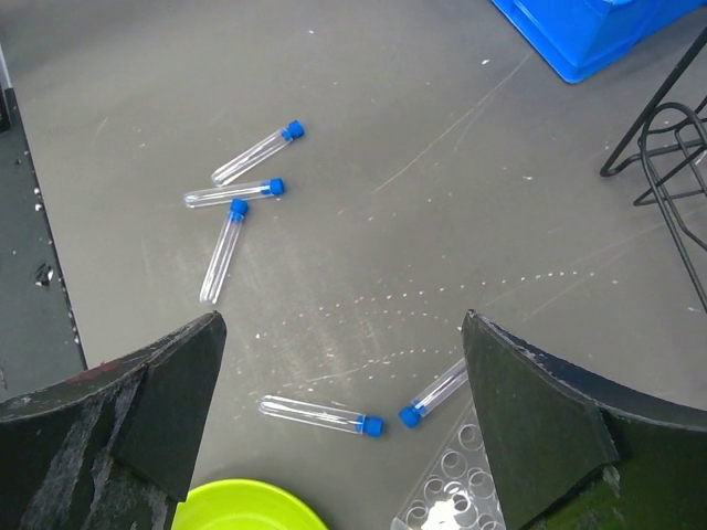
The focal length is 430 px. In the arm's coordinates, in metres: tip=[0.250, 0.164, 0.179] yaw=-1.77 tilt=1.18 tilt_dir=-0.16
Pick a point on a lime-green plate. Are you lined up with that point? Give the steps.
Lime-green plate: pixel (236, 502)
Spot straight below the gripper: (369, 368)
Gap right in the picture: about -0.089 m
Gap up in the picture: about -0.088 m
Picture right, in the arm's axes = (cos(yaw), sin(yaw)) = (cos(-1.77), sin(-1.77)) = (-0.198, -0.980)
Picture up, in the arm's axes = (-sin(yaw), cos(yaw)) = (0.980, -0.198)
Move = gap right * picture right + gap up * picture up = -0.089 * (-0.198, -0.980) + (-0.088) * (0.980, -0.198) = (-0.069, 0.105) m
New position = tip + move = (0.250, 0.164) + (-0.069, 0.105) = (0.181, 0.269) m
Distance to move = sqrt((-0.069)^2 + 0.105^2) = 0.126 m
Lined up (within 0.02 m)? 0.126 >= 0.02, so no
